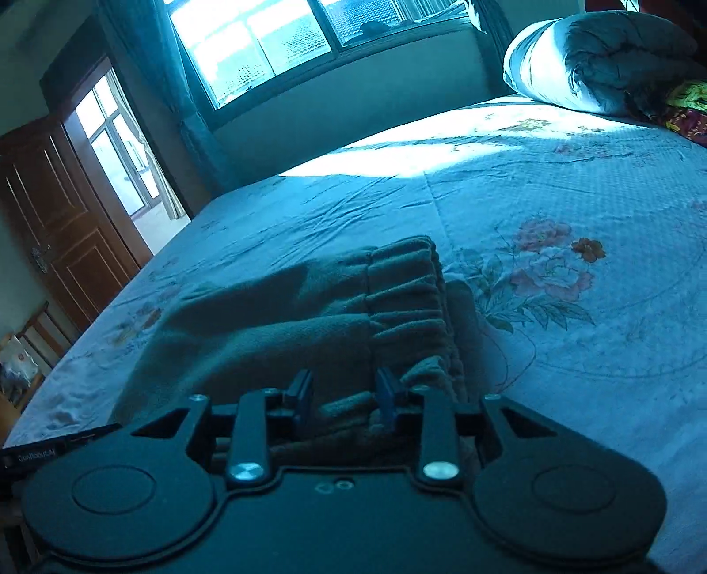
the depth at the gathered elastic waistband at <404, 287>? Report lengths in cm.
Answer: 17.2
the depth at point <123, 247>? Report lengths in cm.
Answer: 212.5
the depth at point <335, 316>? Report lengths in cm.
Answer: 17.5
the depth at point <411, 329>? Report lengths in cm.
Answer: 15.1
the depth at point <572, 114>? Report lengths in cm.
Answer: 53.0
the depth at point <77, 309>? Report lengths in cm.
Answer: 166.8
